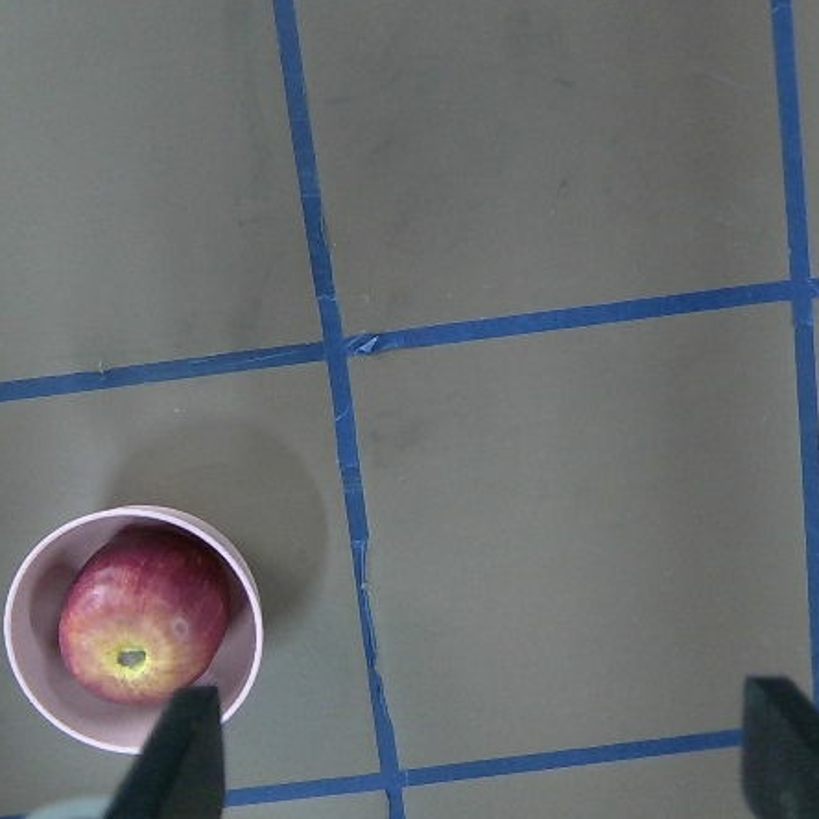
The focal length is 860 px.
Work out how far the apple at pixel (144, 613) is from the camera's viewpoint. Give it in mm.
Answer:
378 mm
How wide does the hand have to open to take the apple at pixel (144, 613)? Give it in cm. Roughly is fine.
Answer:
7 cm
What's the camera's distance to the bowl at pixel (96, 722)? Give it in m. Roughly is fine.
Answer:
0.41 m
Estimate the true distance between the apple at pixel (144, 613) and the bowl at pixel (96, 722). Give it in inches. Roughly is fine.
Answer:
3 in
